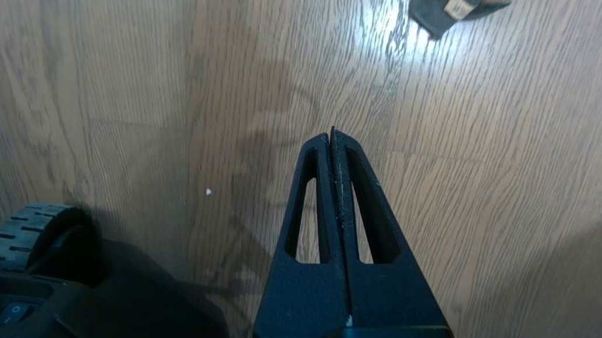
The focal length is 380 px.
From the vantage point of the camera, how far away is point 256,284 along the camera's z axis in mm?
552

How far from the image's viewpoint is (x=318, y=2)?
0.42 metres

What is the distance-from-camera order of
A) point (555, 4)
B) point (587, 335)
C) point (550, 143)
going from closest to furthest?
point (555, 4) → point (550, 143) → point (587, 335)

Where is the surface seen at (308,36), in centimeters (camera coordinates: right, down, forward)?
(0.9, -15.5, 43.3)

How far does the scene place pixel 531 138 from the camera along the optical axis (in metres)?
0.45

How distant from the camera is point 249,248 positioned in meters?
0.53

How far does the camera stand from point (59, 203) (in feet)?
1.74

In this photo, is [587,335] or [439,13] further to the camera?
[587,335]

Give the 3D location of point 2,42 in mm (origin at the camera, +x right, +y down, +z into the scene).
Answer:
(-369, -156, 449)

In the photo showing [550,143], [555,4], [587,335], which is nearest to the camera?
[555,4]

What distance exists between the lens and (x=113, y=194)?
0.52 m

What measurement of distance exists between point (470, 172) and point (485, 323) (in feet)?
0.78

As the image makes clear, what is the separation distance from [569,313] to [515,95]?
330 mm

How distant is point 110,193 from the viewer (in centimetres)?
51.5

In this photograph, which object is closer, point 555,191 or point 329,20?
point 329,20

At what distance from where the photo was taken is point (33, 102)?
0.47 m

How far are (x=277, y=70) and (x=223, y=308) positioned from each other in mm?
363

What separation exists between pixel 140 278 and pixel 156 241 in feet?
0.18

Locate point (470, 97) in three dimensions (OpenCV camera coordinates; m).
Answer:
(0.204, -0.087, 0.449)

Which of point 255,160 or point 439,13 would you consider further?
point 255,160

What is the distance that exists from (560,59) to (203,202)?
0.47 m

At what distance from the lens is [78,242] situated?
482mm

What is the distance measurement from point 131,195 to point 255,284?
0.708ft
